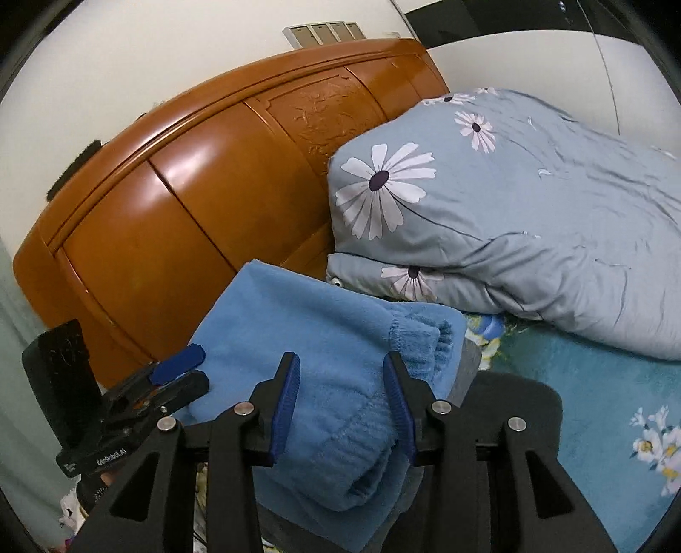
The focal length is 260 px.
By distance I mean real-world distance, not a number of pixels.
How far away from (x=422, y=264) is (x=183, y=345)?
507mm

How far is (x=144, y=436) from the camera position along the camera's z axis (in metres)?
0.10

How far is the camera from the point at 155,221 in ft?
1.32

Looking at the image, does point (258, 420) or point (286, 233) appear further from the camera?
point (286, 233)

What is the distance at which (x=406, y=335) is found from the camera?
124 mm

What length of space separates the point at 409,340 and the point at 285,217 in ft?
1.69

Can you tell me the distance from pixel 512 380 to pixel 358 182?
422 mm

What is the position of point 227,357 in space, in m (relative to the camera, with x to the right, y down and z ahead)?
(-0.086, 0.051, 0.183)

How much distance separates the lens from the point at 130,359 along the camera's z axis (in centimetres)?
39.8

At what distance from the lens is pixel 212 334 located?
0.691 ft

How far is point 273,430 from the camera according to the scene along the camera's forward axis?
0.07 metres

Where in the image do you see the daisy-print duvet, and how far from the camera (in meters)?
(488,212), 0.387 meters

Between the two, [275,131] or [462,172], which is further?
[275,131]

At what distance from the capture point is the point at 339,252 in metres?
0.60

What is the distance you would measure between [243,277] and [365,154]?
377 millimetres

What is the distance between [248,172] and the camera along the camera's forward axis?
1.627 ft

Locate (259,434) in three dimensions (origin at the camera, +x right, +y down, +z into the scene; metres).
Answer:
(-0.025, 0.045, 0.070)

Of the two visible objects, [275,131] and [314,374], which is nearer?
[314,374]

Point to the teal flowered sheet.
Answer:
(616, 403)
